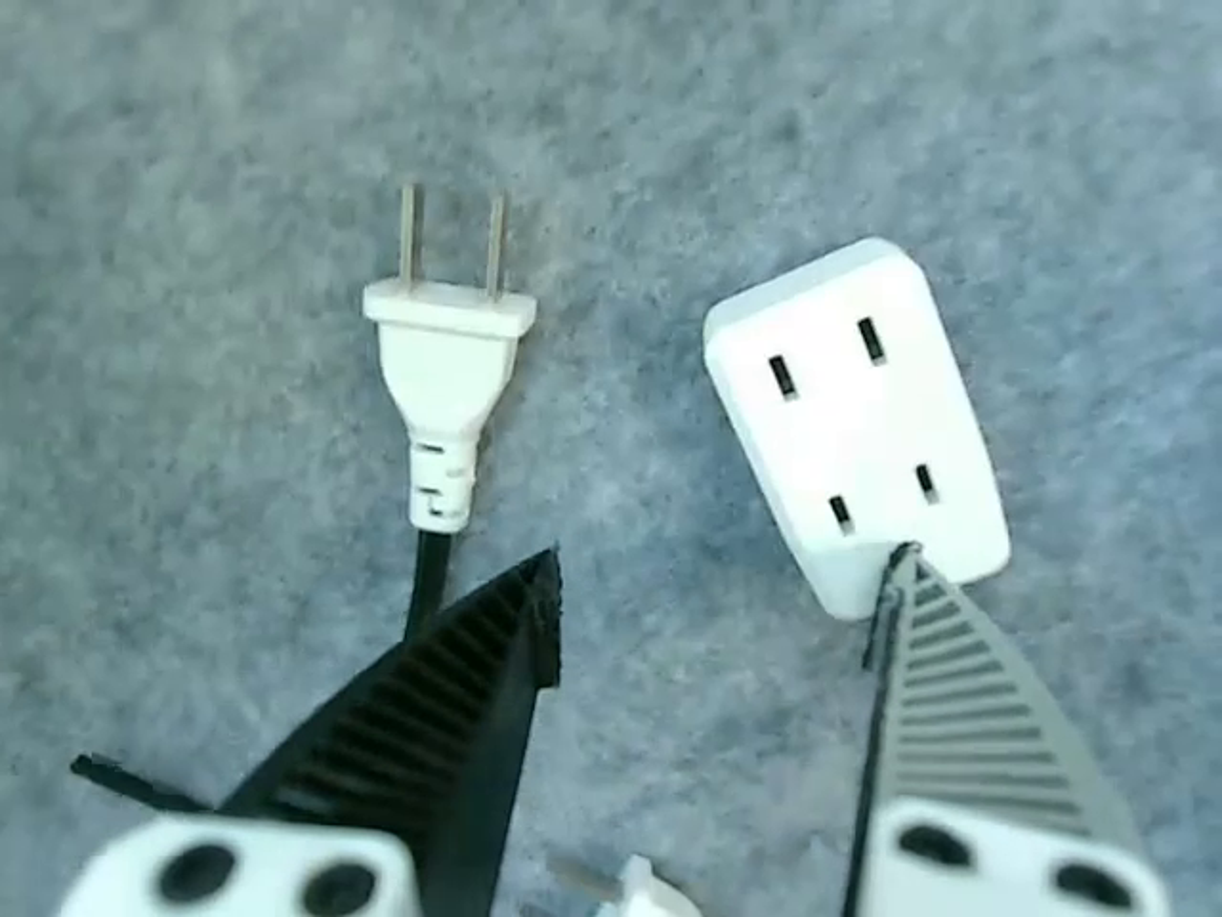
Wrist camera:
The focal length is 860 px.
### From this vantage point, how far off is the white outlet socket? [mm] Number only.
125

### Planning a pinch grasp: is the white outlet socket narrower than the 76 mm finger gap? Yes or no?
yes

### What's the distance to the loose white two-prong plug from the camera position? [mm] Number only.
123

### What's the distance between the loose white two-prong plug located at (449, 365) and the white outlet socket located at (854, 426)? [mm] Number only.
59

